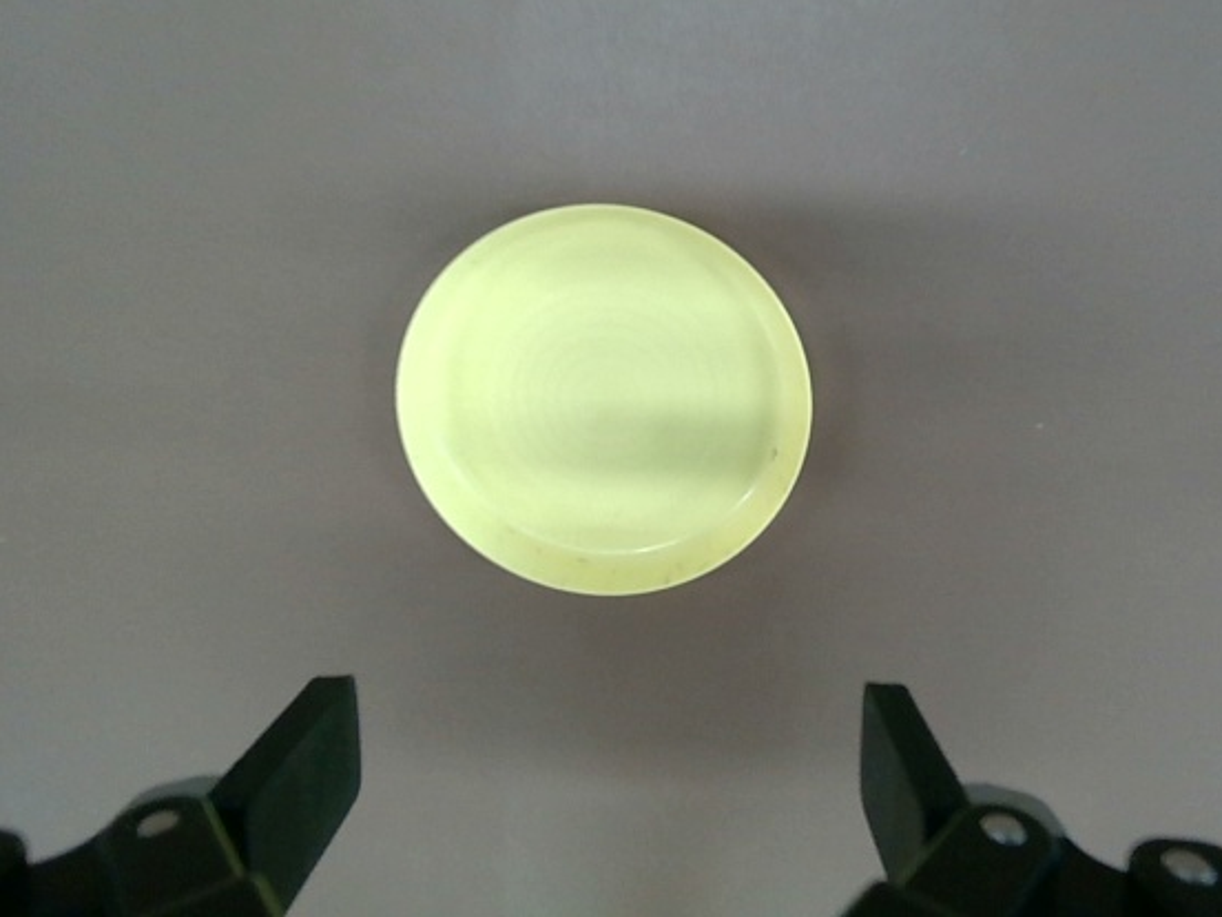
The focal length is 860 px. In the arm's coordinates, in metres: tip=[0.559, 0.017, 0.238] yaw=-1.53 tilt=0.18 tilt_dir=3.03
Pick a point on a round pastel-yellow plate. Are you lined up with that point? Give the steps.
Round pastel-yellow plate: at (607, 384)
Going straight down, the gripper lands at: (659, 365)
Offset right in the image: about -0.024 m
Offset up in the image: about -0.009 m
Image right, in the arm's axes = (cos(yaw), sin(yaw)) = (cos(-1.53), sin(-1.53)) = (0.041, -0.999)
Image up, in the arm's axes = (-sin(yaw), cos(yaw)) = (0.999, 0.041)
Move = offset right * image right + offset up * image up = -0.024 * (0.041, -0.999) + (-0.009) * (0.999, 0.041) = (-0.010, 0.024) m
New position = tip + move = (0.559, 0.017) + (-0.010, 0.024) = (0.549, 0.041) m
Distance to move = sqrt((-0.010)^2 + 0.024^2) = 0.026 m
Lined up (within 0.02 m)? 0.026 >= 0.02, so no
